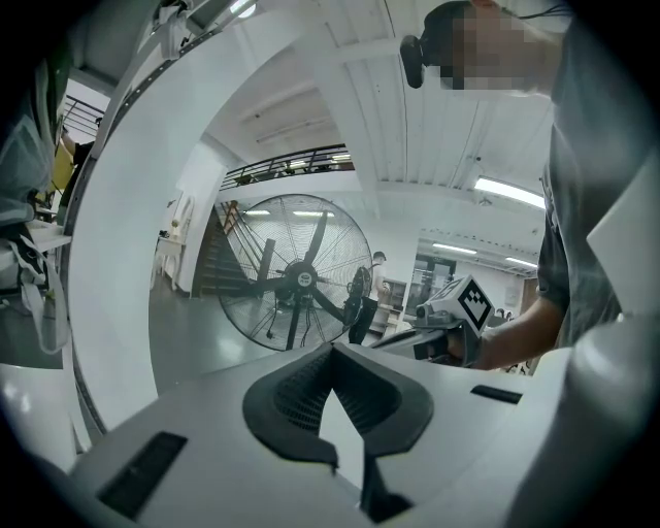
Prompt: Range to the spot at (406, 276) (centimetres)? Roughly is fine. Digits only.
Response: 308

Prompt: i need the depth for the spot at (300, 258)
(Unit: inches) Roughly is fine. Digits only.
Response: 28

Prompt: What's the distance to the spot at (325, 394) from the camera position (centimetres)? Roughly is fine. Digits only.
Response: 9

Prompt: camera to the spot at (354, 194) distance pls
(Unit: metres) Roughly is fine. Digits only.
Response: 2.72

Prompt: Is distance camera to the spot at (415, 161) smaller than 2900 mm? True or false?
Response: true

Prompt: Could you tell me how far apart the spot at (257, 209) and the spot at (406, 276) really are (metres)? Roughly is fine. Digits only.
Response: 3.19

